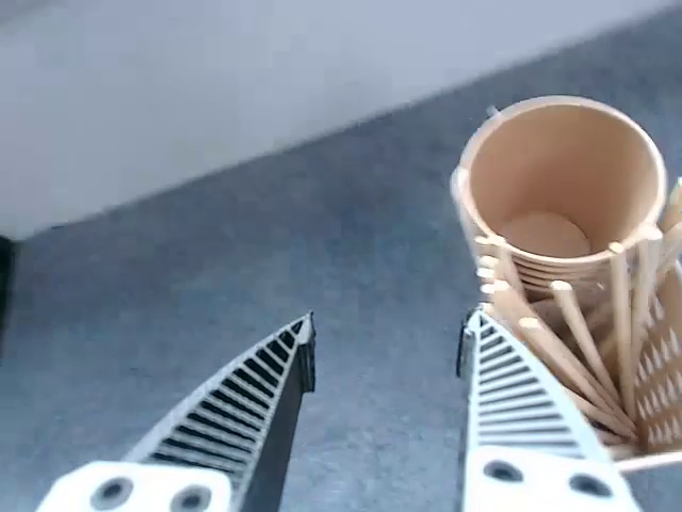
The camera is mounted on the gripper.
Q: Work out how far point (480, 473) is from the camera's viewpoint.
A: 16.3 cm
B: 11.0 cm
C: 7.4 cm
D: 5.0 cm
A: C: 7.4 cm
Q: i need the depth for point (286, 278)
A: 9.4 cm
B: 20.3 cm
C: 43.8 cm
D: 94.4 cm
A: C: 43.8 cm
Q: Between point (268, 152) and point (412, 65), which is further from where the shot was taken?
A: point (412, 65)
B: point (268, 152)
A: B: point (268, 152)
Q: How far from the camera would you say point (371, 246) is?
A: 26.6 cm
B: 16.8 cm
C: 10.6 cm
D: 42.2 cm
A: D: 42.2 cm
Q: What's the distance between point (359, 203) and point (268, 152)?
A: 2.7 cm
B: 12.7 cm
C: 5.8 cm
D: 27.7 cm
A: B: 12.7 cm
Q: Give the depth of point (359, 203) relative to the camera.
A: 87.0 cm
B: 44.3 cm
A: B: 44.3 cm
